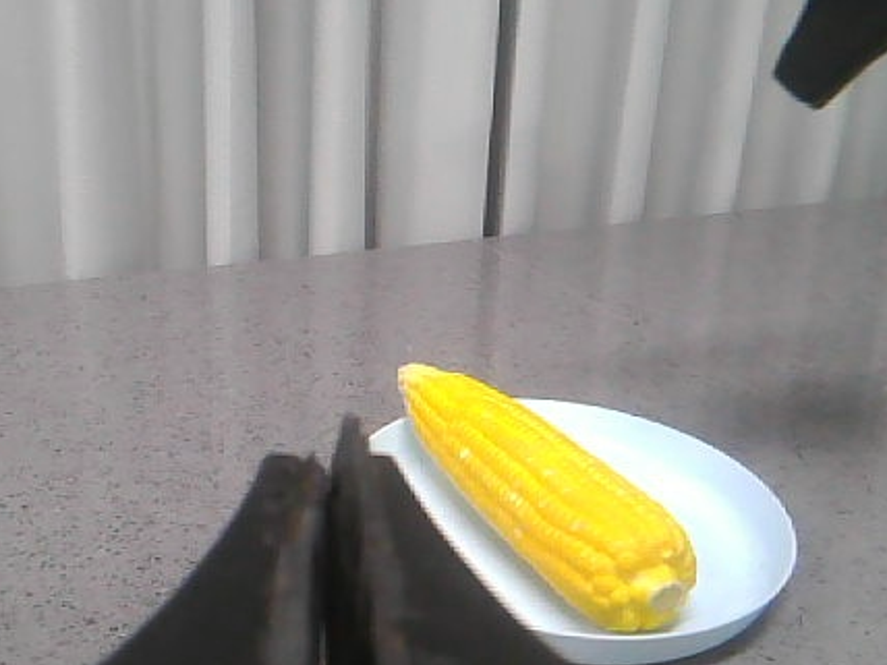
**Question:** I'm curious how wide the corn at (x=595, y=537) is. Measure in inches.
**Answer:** The corn at (x=595, y=537): about 2 in.

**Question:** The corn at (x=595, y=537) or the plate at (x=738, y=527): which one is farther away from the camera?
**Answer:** That's the plate.

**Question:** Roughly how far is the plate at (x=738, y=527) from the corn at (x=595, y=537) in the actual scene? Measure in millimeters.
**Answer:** Close to 97 mm.

